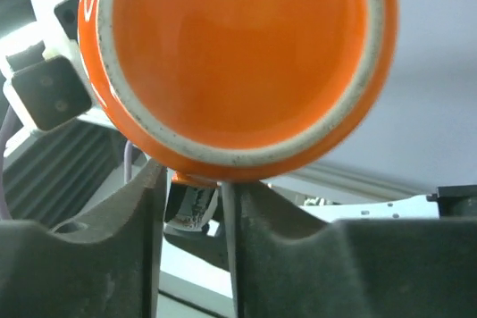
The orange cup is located 67 mm from the end effector's fingertips.
